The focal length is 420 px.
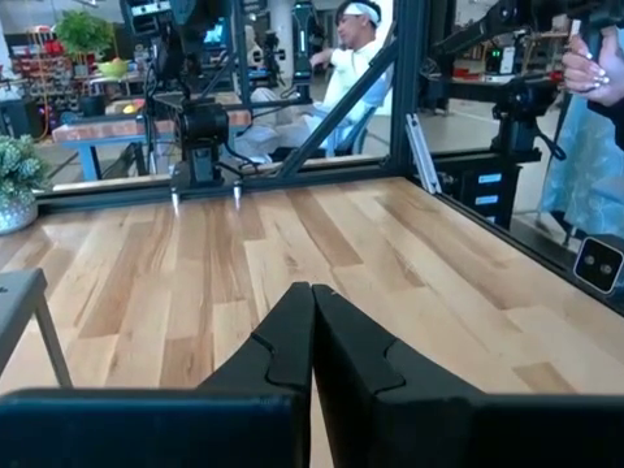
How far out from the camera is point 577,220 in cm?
257.5

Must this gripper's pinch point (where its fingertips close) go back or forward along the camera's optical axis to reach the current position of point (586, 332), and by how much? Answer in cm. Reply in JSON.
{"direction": "forward", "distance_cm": 27.0}

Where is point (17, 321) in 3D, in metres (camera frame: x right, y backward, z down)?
(-0.135, -0.180, 0.040)

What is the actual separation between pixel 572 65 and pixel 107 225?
66.6 cm

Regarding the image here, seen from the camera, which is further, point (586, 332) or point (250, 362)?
point (586, 332)

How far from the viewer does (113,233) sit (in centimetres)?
60.7

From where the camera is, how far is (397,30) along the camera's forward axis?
71.1 centimetres

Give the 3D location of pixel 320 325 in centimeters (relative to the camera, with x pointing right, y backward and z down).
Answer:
(0.2, -8.7, 1.9)

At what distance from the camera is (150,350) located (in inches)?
14.23

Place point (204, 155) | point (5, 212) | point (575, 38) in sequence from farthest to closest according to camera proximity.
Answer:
point (204, 155) → point (5, 212) → point (575, 38)

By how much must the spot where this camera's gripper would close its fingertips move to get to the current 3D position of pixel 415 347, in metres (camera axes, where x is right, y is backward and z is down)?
(0.087, -0.255, 0.076)

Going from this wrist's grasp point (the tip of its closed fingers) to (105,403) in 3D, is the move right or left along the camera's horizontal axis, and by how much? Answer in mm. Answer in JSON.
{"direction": "left", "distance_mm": 17}

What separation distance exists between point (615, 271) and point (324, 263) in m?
0.28

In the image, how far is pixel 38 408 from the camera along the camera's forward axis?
0.03 m

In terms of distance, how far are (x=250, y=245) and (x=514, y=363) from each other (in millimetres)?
333

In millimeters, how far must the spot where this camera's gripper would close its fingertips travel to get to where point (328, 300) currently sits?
16

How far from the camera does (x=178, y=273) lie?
48.9 cm

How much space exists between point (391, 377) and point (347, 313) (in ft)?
0.08

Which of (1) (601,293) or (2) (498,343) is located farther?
(1) (601,293)

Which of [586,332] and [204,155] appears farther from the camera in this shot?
[204,155]

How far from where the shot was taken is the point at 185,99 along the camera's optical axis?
2.203 ft

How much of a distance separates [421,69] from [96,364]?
66.7 cm

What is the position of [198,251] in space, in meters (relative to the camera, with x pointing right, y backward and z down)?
(-0.151, -0.544, 0.023)

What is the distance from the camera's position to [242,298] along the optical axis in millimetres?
439

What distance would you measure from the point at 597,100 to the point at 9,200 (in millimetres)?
799

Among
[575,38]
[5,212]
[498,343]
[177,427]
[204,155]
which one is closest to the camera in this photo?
[177,427]

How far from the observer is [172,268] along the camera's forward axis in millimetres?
499
